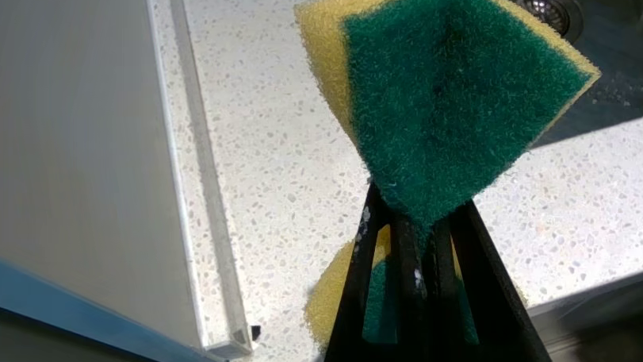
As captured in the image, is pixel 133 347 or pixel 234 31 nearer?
pixel 133 347

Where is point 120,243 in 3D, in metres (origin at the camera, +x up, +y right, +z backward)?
(-0.024, -0.076, -0.204)

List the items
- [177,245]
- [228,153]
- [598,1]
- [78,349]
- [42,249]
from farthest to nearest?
[598,1] > [228,153] > [177,245] > [78,349] > [42,249]

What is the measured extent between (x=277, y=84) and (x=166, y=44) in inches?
3.14

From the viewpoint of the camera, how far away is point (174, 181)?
30.2 cm

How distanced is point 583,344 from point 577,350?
0.024m

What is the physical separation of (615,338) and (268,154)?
95.1cm

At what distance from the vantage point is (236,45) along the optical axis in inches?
16.10

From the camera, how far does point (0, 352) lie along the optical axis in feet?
0.557

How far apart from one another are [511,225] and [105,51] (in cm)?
24.7

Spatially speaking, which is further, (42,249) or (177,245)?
(177,245)

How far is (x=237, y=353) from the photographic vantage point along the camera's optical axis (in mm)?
285

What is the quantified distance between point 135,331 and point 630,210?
292 millimetres

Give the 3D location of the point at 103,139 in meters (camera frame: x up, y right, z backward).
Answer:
(0.017, -0.088, -0.220)

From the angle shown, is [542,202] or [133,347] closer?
[133,347]

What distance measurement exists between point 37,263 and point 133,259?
68 mm

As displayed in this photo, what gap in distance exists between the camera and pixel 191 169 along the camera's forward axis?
311mm

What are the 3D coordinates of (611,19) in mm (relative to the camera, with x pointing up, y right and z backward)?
(214, 384, -653)

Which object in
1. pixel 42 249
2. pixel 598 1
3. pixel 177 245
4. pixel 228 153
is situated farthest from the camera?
pixel 598 1

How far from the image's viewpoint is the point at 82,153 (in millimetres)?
197

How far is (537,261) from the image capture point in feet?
0.994

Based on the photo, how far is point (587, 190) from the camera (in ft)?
1.049

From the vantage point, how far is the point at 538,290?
0.970 ft
